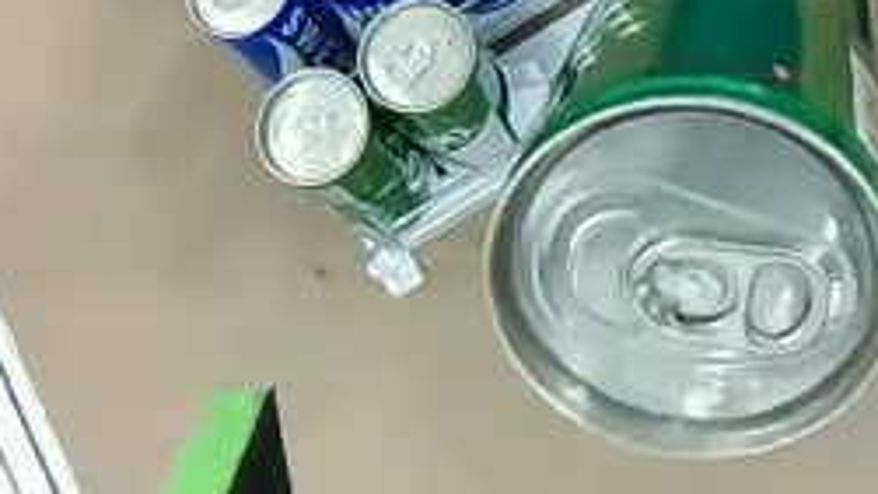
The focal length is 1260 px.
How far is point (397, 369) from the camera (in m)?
0.637
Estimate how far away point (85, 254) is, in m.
0.676
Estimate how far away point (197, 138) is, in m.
0.687
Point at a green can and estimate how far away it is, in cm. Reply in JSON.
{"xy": [320, 141], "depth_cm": 52.8}
